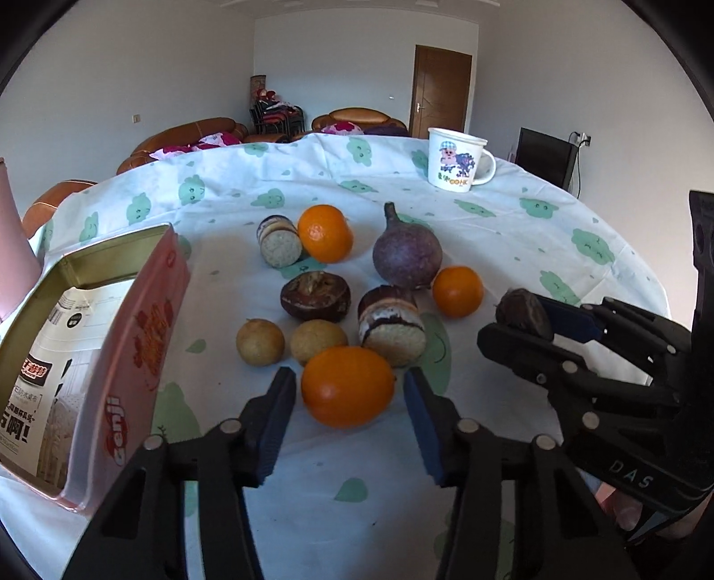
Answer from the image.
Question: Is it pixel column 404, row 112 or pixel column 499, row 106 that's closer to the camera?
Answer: It looks like pixel column 499, row 106 is nearer.

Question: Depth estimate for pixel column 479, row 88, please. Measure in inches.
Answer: Approximately 107.3in.

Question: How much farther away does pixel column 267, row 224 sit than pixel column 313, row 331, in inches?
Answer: About 2.8in further away.

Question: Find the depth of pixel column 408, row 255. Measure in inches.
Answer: Estimated at 6.5in.

